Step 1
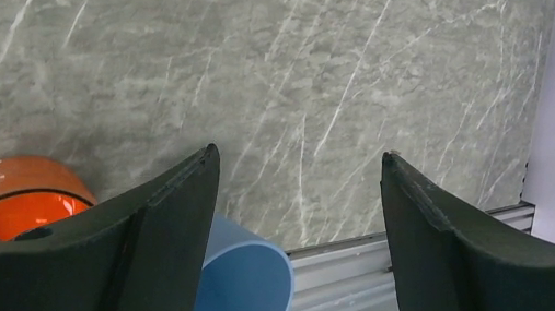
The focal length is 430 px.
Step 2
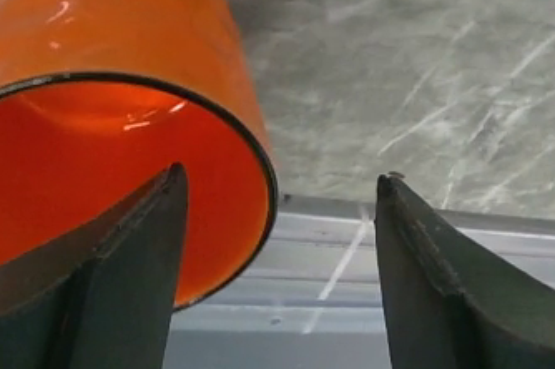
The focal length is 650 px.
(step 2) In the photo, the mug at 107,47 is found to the left of the gripper.
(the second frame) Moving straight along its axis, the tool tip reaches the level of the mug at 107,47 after 0.018m.
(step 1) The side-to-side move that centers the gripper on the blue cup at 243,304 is 0.048m left.
